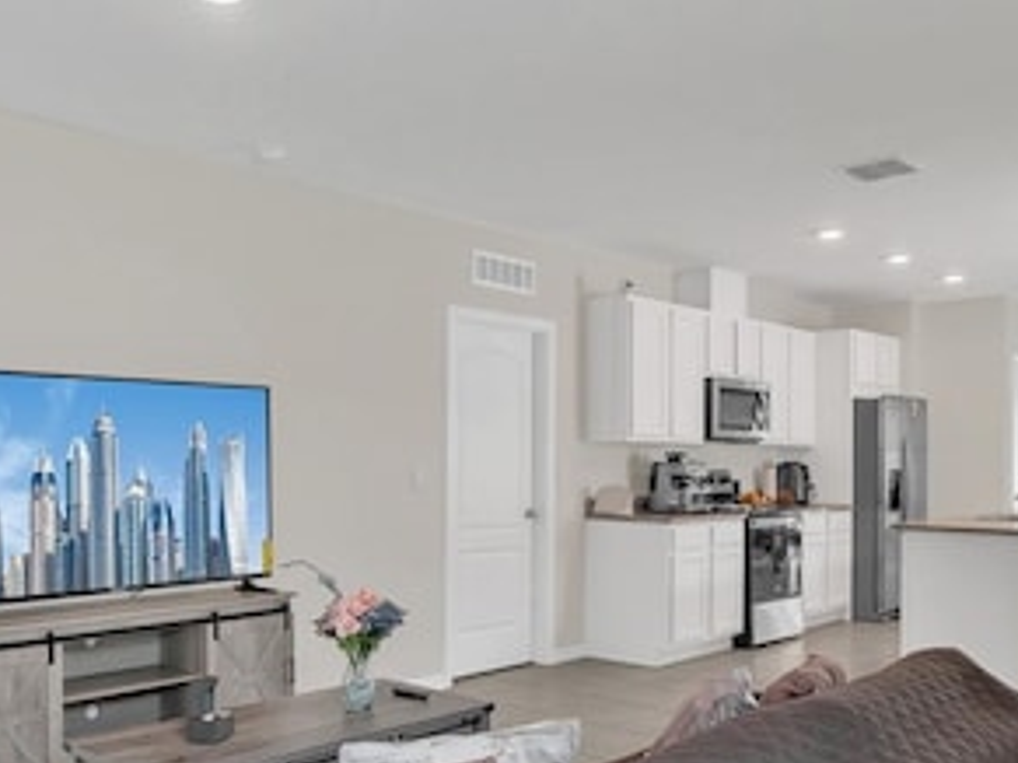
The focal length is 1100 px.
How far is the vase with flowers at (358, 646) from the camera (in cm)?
324.4
